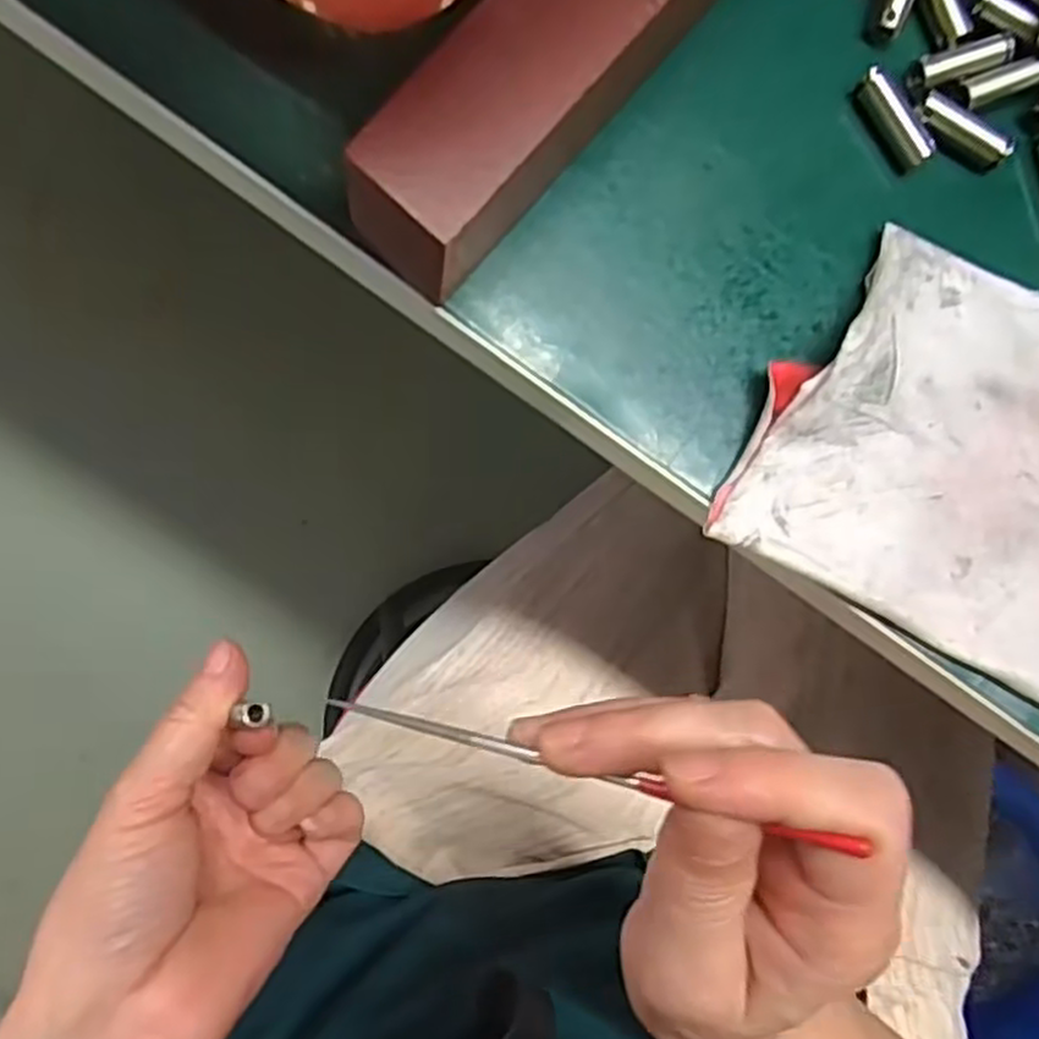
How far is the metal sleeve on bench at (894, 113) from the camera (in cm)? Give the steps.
Edges: (863, 77), (922, 165)
Actual span ≈ 2.5 cm
Span in the image = √((922 − 863)² + (165 − 77)²) = 106 px
Focal length ≈ 860 px
Distance = focal length × actual span ÷ span in the image = 860 × 2.5 ÷ 106 = 20.3 cm
